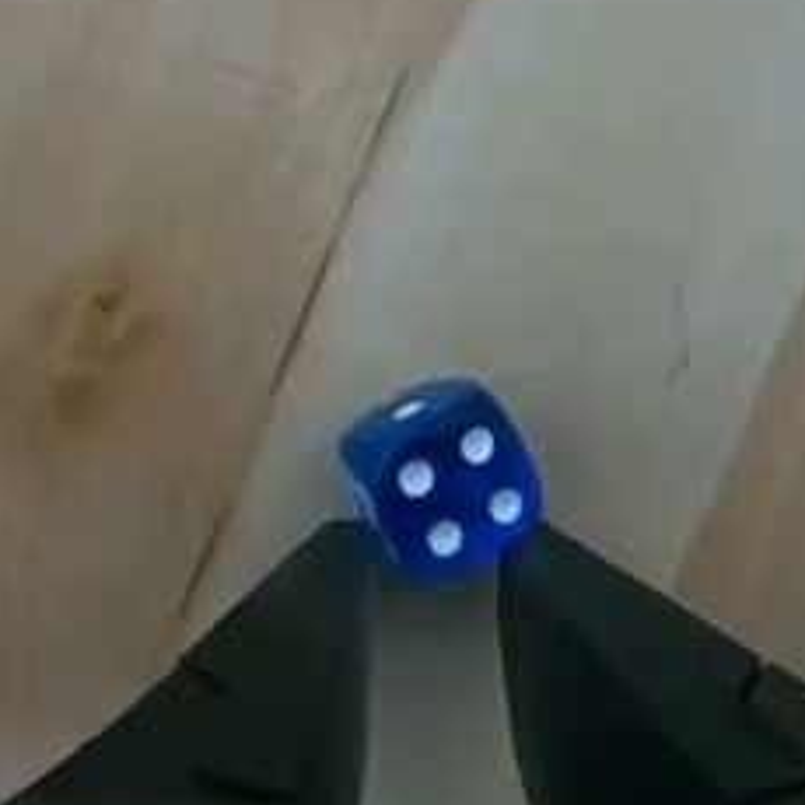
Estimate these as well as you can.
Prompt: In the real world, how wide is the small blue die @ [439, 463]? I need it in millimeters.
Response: 15

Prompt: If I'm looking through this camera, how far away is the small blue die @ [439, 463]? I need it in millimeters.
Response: 100

